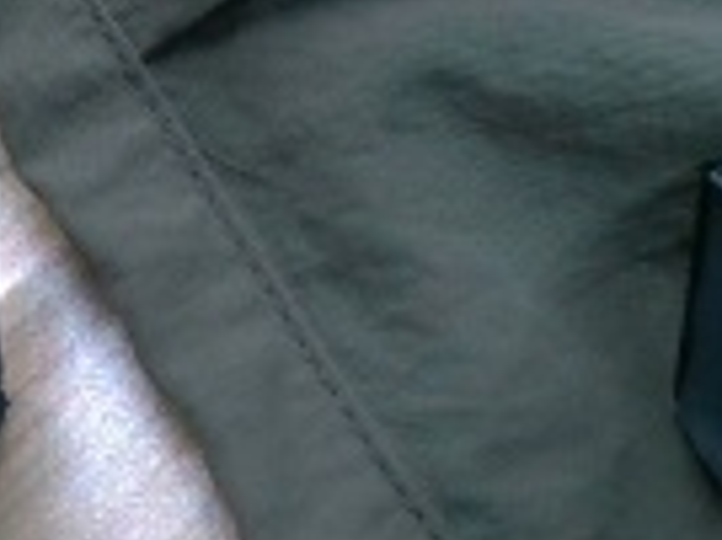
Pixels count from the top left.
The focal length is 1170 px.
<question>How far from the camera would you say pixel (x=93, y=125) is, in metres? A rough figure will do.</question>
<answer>The depth is 0.10 metres.</answer>
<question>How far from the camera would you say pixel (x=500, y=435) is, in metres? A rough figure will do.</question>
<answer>The depth is 0.09 metres.</answer>
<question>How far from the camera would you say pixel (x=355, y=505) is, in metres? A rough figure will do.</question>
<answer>The depth is 0.09 metres.</answer>
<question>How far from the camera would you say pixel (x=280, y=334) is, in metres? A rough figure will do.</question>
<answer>The depth is 0.09 metres.</answer>
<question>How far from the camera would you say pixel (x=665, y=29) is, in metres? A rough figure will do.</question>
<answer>The depth is 0.10 metres.</answer>
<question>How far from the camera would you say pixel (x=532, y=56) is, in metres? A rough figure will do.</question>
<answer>The depth is 0.10 metres.</answer>
